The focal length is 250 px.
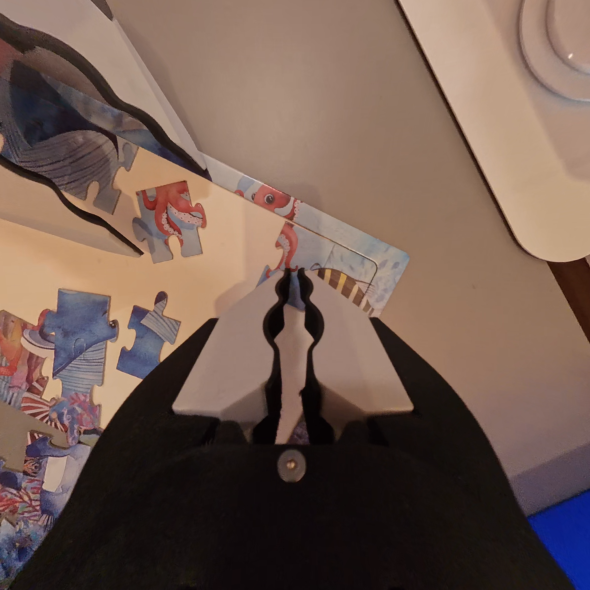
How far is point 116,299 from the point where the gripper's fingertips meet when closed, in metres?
0.124

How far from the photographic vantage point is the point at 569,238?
0.146m

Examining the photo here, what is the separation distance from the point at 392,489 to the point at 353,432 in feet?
0.044

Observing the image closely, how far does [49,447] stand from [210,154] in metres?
0.236

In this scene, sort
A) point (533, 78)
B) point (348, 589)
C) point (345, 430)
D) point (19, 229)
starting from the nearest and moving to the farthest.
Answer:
point (348, 589), point (345, 430), point (533, 78), point (19, 229)

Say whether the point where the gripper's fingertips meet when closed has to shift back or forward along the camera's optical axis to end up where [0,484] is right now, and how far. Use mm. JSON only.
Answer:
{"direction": "forward", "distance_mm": 31}

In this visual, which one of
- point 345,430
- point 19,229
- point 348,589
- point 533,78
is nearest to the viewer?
point 348,589

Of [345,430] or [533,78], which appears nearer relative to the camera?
[345,430]

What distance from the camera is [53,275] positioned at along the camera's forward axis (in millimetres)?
168

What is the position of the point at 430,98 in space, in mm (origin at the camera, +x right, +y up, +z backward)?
(80, 116, -146)

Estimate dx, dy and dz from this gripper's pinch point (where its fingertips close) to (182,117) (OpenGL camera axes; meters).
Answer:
(-0.071, 0.096, -0.002)

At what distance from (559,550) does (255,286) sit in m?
0.234

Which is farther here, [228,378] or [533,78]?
[533,78]

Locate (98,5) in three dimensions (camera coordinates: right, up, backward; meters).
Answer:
(-0.073, 0.108, -0.092)

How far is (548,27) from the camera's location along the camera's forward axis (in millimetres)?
132

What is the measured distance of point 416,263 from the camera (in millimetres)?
155

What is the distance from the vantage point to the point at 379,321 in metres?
0.094

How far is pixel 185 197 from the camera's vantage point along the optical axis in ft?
0.521

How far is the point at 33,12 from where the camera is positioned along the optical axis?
0.273ft

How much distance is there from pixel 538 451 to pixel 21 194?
0.308m

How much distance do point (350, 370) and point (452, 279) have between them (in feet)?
0.392

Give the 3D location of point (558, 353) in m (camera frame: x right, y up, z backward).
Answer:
(0.165, -0.036, -0.155)

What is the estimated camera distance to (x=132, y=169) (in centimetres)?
15.9

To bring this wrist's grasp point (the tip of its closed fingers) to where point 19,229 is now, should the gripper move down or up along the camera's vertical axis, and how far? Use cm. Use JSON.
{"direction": "up", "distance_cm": 2.9}

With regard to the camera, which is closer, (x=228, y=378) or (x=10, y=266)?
(x=228, y=378)

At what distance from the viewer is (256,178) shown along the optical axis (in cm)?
15.6

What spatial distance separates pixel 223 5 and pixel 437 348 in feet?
0.807
